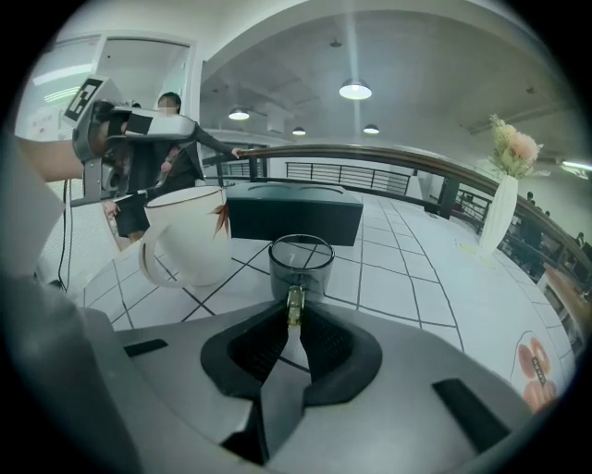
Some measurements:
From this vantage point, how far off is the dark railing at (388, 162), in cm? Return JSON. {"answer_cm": 58}
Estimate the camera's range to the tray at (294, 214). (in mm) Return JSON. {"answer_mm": 192}
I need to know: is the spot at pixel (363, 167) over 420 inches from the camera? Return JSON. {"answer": false}
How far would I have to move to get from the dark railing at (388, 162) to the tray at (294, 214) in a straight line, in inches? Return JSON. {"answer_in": 27}
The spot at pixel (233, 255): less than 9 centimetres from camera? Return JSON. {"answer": false}
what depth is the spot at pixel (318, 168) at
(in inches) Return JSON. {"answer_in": 226}
